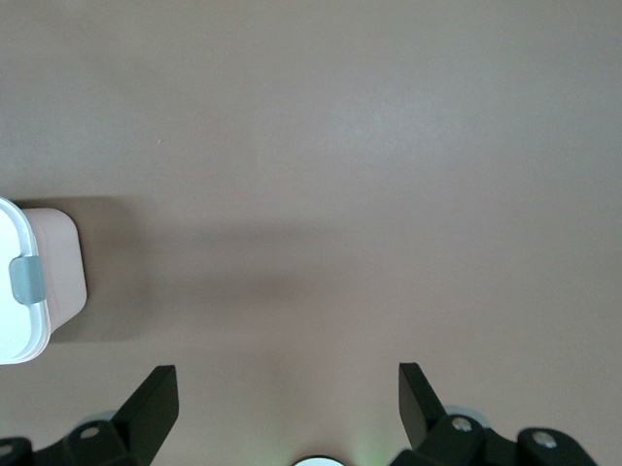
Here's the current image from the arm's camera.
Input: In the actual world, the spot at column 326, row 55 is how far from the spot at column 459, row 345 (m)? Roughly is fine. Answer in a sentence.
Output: The real-world distance between the spot at column 326, row 55 and the spot at column 459, row 345 is approximately 0.53 m.
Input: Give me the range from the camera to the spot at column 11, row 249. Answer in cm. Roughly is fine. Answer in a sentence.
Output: In camera coordinates, the spot at column 11, row 249 has a depth of 50 cm.
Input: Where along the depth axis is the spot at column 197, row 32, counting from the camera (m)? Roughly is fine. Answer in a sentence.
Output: The spot at column 197, row 32 is at a depth of 0.58 m.
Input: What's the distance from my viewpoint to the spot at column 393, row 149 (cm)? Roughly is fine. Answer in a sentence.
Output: The camera is separated from the spot at column 393, row 149 by 60 cm.
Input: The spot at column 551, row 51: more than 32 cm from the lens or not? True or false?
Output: True.
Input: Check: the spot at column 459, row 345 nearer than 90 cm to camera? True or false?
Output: True.
